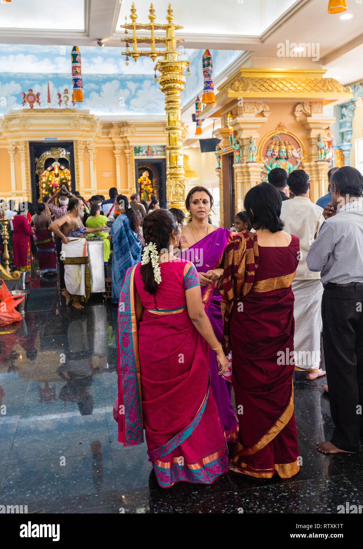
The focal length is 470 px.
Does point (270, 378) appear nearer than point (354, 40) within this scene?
Yes

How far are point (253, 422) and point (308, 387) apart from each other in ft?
4.09

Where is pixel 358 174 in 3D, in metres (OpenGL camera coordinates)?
(0.93, 0.53, -2.48)

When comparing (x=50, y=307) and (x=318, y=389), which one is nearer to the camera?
(x=318, y=389)

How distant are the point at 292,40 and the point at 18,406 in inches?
268

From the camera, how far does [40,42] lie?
726 centimetres

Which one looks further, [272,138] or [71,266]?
[272,138]

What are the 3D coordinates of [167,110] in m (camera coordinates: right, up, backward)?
(-0.17, 1.93, -5.56)

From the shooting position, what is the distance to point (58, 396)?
11.1 feet

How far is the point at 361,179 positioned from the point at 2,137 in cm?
1368

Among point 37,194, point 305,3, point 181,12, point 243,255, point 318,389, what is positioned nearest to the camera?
point 243,255

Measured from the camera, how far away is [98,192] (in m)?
15.1

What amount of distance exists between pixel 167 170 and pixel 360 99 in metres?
7.05

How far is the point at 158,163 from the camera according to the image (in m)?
15.8

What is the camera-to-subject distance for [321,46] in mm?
7746

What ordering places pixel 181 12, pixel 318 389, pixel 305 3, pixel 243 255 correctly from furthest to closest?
1. pixel 181 12
2. pixel 305 3
3. pixel 318 389
4. pixel 243 255

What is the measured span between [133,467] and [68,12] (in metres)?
6.67

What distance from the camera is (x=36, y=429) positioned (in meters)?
2.89

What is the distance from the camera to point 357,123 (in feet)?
35.8

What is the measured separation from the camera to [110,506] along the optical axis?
2111 millimetres

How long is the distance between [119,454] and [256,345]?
1001 millimetres

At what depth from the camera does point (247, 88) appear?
25.6ft

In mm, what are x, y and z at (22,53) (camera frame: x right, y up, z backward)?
(-4623, 6418, -13688)
